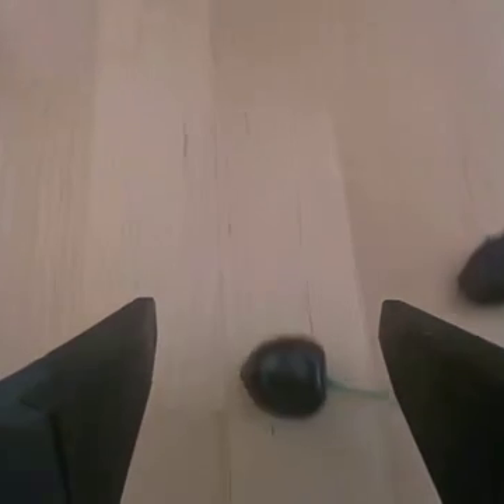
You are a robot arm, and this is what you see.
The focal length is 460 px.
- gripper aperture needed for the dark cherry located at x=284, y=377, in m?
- 0.026 m
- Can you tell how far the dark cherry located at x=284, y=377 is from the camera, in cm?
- 13.6 cm
